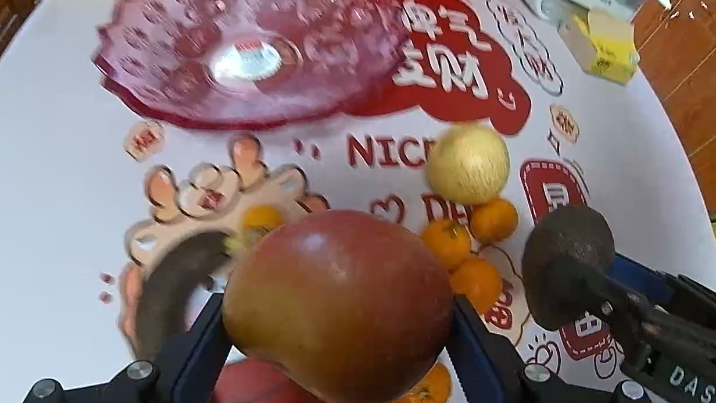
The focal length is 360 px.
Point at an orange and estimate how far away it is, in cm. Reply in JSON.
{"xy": [447, 237], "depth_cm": 24.5}
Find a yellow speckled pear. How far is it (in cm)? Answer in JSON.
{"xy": [469, 161], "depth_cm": 23.9}
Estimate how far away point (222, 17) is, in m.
0.34
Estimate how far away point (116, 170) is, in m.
0.26
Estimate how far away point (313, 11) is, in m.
0.34
